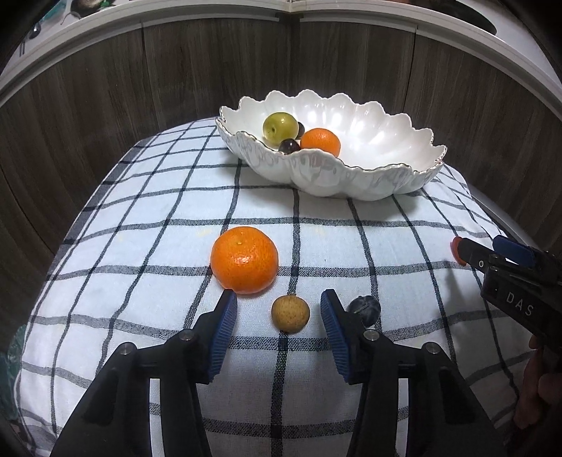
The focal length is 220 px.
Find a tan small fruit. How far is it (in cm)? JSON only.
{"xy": [289, 310], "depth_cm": 11.6}
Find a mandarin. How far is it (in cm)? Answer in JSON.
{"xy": [244, 257], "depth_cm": 12.6}
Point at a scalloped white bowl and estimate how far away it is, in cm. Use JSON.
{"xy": [385, 158], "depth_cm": 27.1}
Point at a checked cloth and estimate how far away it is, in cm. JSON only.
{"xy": [129, 273], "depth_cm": 14.8}
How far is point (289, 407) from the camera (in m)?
0.092
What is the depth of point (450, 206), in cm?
20.9
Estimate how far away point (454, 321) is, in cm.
11.7
